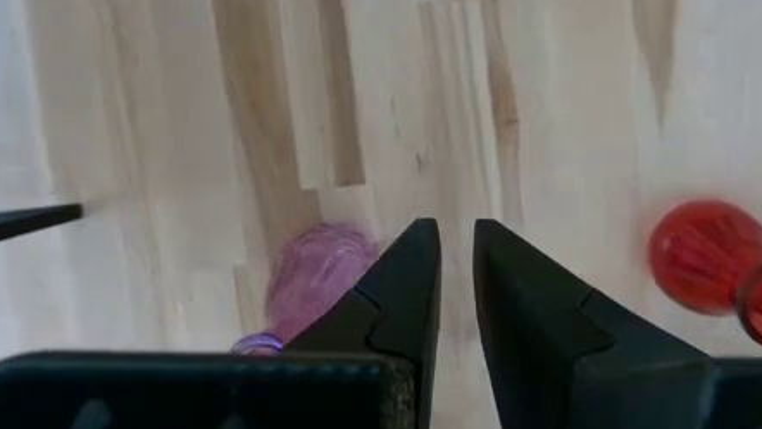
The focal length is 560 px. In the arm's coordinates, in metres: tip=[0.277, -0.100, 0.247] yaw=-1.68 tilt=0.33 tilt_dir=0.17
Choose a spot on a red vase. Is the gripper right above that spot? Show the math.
Red vase: at (719, 273)
Going straight down, the gripper lands at: (465, 163)
Gap right in the picture ≈ 0.146 m
Gap up in the picture ≈ -0.062 m
Picture right, in the arm's axes = (cos(yaw), sin(yaw)) = (cos(-1.68), sin(-1.68)) = (-0.109, -0.994)
Picture up, in the arm's axes = (-sin(yaw), cos(yaw)) = (0.994, -0.109)
Move = gap right · picture right + gap up · picture up = 0.146 · (-0.109, -0.994) + (-0.062) · (0.994, -0.109) = (-0.078, -0.138) m
Goal = tip + move = (0.277, -0.100) + (-0.078, -0.138) = (0.199, -0.238) m
Distance to move = √((-0.078)² + (-0.138)²) = 0.159 m
Lined up (within 0.02 m)? 0.159 ≥ 0.02, so no
